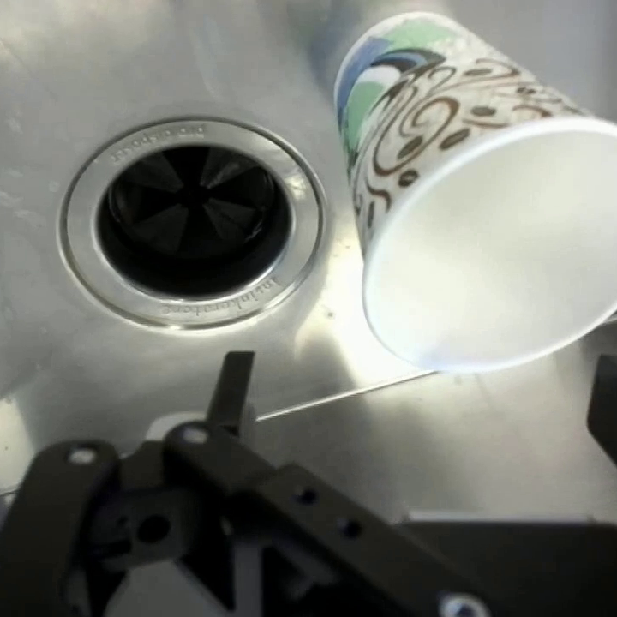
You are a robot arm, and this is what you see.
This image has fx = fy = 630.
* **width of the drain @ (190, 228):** 12 centimetres
